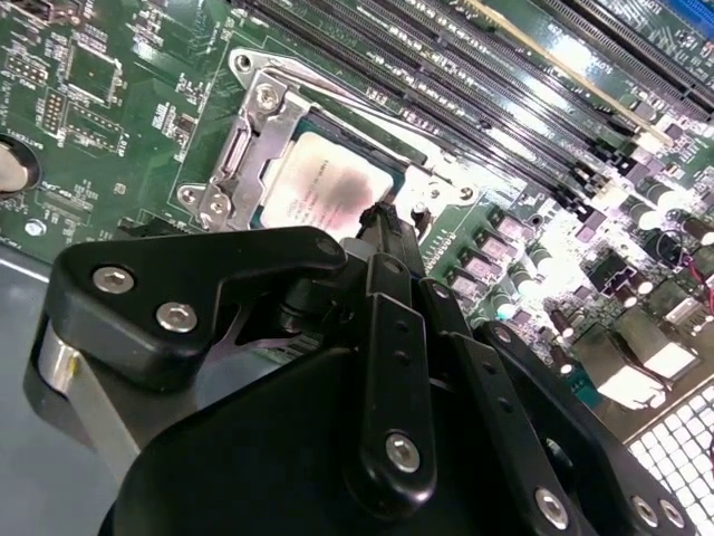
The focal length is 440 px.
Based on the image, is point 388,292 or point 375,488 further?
point 388,292

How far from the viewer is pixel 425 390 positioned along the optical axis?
0.261ft

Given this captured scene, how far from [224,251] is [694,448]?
190 mm

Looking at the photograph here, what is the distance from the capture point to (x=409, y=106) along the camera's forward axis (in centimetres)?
15.6

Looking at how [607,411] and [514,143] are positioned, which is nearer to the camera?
[514,143]

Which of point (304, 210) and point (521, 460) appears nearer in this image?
point (521, 460)

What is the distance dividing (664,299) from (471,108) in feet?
0.393

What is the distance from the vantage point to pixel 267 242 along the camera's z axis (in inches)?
4.10

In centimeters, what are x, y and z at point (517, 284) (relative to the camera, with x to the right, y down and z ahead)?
(6.9, 0.8, 18.8)

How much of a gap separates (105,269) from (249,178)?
98 mm

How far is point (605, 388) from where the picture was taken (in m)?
0.186

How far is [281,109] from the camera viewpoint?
15.4cm

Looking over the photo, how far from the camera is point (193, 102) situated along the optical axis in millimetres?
159

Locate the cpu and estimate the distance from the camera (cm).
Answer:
[318,190], 16.6 cm

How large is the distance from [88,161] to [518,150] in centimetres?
16.5

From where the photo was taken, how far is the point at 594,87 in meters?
0.151

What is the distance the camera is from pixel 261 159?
16.2 cm

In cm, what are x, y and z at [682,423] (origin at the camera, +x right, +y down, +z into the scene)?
(13.2, 6.4, 17.7)
